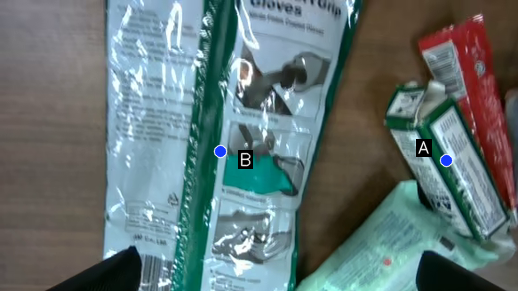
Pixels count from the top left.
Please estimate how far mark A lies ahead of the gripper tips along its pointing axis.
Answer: approximately 7.4 centimeters
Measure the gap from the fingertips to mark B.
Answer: approximately 9.1 centimeters
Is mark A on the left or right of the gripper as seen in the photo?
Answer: right
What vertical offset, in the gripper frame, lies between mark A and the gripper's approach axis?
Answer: up: 0.4 centimeters
